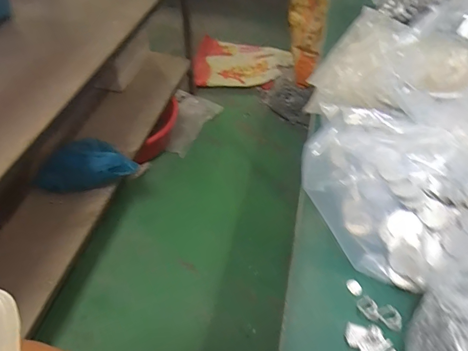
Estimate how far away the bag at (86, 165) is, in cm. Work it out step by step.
Edges: (37, 186), (135, 162)
Real size ≈ 30.6 cm
Apparent size = √((135 − 37)² + (186 − 162)²) = 101 px
Focal length ≈ 360 px
Distance from the camera = focal length × real size ÷ apparent size = 360 × 30.6 ÷ 101 = 109.1 cm
